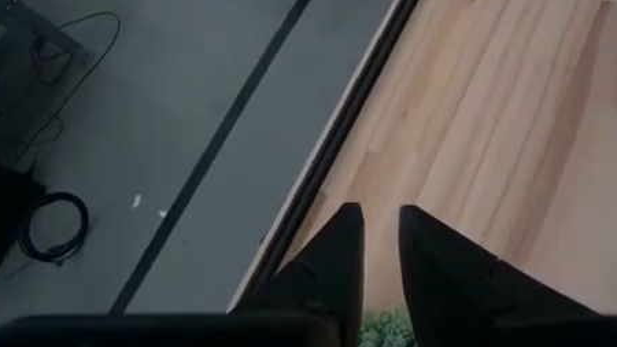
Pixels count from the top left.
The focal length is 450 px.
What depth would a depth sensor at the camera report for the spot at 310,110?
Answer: 1.78 meters.
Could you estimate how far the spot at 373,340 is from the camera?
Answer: 0.39 meters.
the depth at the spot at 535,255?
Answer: 0.46 meters.
